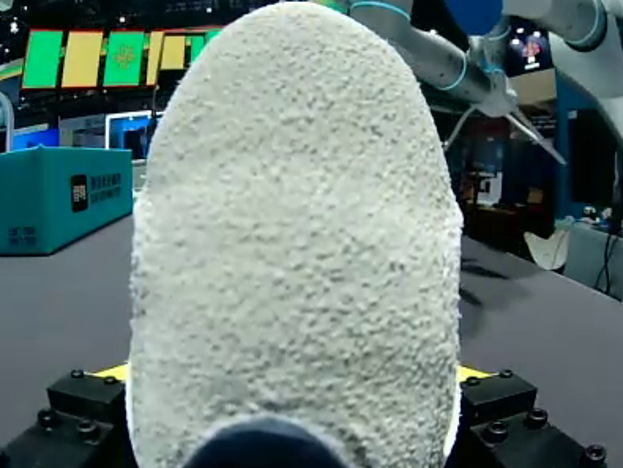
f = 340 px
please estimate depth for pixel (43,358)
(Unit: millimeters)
The camera is 139 mm from pixel (43,358).

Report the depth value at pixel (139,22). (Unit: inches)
Somewhere near 159.2 in.

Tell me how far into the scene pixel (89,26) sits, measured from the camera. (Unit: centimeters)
Looks like 376.8 cm.

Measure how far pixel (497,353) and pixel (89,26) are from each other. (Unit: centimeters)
Best guess: 627.1 cm.

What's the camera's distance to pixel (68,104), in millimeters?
About 4061 mm.

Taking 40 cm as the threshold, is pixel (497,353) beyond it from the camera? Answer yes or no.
No.

